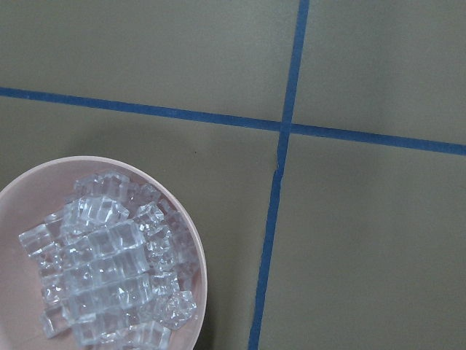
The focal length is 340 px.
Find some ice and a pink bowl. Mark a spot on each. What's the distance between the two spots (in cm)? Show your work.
Ice: pixel (54, 322), depth ~ 31.8 cm
Pink bowl: pixel (34, 195), depth ~ 29.9 cm
Gap across the image ~ 12.2 cm
Depth gap = 31.8 - 29.9 = 1.9 cm
Straight-line distance = sqrt(gap across the image**2 + depth gap**2) = sqrt(12.2**2 + 1.9**2) = 12.3 cm
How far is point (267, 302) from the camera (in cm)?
34.3
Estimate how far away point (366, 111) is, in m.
0.338
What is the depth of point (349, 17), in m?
0.343
